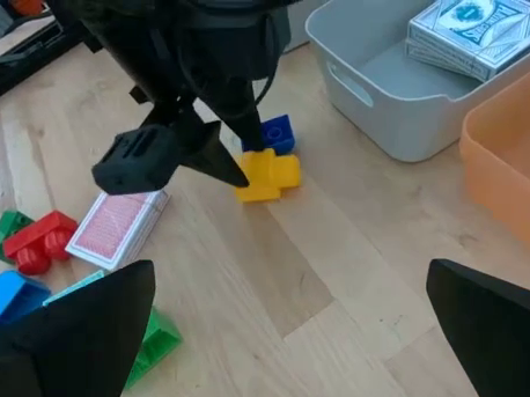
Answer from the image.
Hooking the orange tray located at 502,146 and towing it leftward across the picture would take it which way, toward the centre or away from the centre? Answer: toward the centre
Seen through the back of a slide of this image, which side holds the blue block located at 9,294, left or right? Answer: right
Which direction of camera yaw, right or left, would take the blue block located at 9,294 farther from the middle of the image? Answer: right
